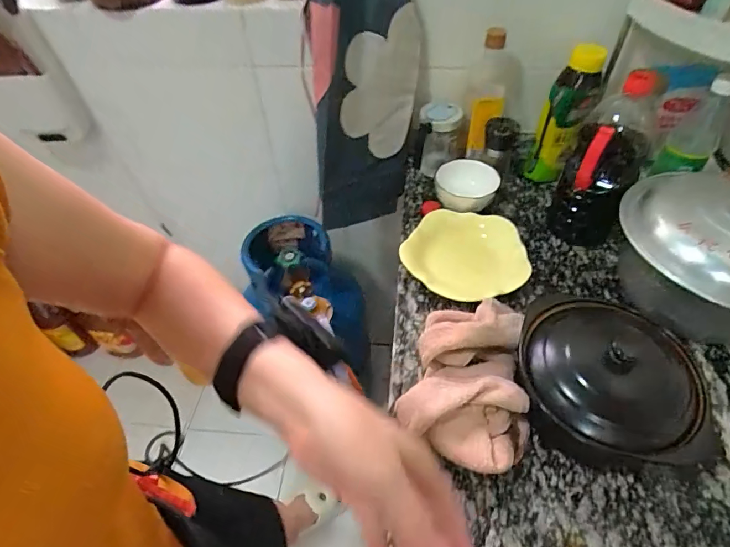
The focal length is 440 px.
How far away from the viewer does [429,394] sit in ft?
1.71

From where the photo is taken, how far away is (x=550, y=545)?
0.47 metres

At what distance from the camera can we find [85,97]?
94.0 cm

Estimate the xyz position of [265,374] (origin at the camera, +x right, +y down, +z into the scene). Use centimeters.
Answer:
(-6.7, 6.7, 29.6)

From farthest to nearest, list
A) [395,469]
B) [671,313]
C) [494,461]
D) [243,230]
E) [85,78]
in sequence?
[243,230] > [85,78] > [671,313] > [494,461] > [395,469]

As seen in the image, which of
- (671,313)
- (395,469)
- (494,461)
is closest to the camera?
(395,469)

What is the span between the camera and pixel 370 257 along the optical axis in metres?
1.22

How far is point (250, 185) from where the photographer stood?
1.06 m

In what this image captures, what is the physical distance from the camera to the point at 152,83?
3.035 ft

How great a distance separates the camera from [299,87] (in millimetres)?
843

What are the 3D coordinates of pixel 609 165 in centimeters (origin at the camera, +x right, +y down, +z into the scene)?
(36.9, -16.3, 66.9)

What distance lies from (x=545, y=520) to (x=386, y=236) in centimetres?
78.0

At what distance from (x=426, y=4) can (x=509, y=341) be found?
0.74 m

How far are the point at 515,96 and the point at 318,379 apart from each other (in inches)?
30.49

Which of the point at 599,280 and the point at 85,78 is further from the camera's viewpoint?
the point at 85,78

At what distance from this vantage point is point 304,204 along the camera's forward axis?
1.04 meters

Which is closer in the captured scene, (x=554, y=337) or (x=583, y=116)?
(x=554, y=337)

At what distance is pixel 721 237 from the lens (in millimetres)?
546

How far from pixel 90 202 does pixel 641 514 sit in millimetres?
611

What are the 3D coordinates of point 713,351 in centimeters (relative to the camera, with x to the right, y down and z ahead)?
(48.3, 10.8, 61.4)

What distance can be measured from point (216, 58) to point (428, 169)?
0.47m

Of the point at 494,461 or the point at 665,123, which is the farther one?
the point at 665,123

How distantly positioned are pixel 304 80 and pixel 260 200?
340 mm
